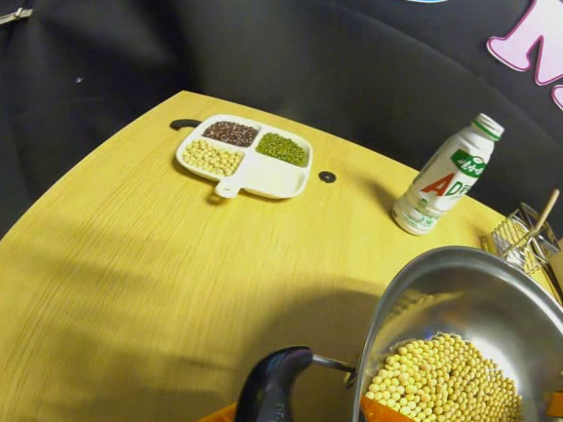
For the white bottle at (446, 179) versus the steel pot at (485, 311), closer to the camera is the steel pot.
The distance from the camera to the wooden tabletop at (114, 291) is 20.4cm.
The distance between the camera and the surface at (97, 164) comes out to 30.2cm.
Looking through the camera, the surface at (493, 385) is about 18.2cm away.
